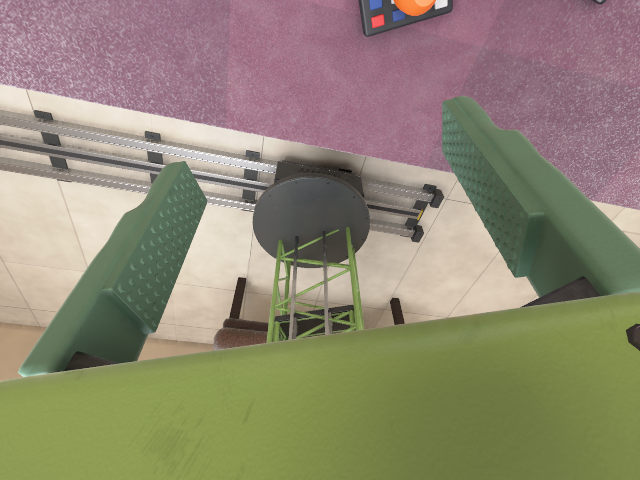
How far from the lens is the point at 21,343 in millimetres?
2222

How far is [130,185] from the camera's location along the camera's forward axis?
1.537 meters

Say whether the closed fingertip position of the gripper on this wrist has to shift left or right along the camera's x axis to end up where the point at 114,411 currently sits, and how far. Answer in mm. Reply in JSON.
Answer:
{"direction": "left", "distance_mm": 27}

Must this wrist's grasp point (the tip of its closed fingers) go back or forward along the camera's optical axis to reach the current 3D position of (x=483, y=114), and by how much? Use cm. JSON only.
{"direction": "back", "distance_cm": 3.0}

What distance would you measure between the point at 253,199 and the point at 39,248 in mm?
1242

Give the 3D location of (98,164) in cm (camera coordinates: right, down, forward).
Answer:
(-98.1, -33.4, 150.9)

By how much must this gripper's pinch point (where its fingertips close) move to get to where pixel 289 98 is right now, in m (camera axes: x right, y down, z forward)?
(-0.049, -0.207, 0.441)

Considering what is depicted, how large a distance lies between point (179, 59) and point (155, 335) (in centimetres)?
231.1

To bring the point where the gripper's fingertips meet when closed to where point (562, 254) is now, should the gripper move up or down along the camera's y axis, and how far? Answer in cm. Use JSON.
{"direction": "down", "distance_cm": 3.8}

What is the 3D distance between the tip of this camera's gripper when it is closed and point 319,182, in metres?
1.153

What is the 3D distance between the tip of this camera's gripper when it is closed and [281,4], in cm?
47.0

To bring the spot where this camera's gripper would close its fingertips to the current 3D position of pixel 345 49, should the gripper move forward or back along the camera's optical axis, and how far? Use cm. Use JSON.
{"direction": "forward", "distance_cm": 39.2}

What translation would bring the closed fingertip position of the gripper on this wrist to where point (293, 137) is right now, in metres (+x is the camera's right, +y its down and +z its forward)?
(-0.046, -0.155, 0.489)

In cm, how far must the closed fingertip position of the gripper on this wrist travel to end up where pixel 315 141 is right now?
51.6

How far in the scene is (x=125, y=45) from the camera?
1.729 ft

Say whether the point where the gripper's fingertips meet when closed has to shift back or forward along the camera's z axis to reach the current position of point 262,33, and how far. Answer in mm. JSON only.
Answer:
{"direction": "forward", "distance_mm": 376}

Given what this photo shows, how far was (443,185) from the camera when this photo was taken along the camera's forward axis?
1.603 meters

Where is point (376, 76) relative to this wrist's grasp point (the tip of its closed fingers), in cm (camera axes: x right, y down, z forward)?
(9.6, -23.4, 41.9)

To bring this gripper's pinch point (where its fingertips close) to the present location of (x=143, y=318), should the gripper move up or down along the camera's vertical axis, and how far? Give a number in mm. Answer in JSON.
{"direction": "down", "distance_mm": 58}

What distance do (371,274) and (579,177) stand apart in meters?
1.377
